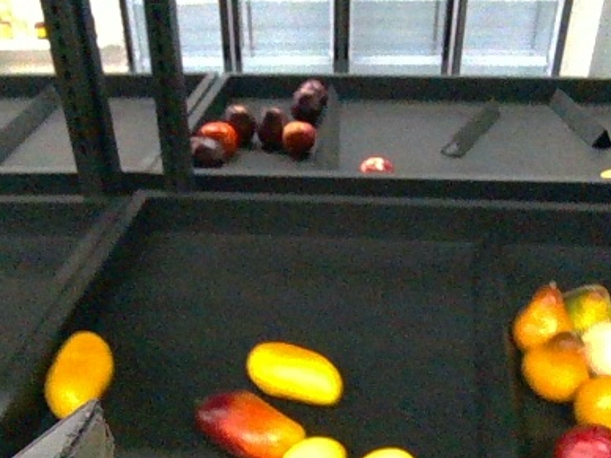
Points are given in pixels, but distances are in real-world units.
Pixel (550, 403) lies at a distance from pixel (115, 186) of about 0.75 meters.
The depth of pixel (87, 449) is 0.09 meters.
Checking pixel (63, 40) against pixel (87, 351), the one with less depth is pixel (87, 351).
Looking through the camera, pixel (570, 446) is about 0.59 meters away.
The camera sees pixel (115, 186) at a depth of 1.06 meters.
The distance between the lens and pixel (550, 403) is 0.70 meters.
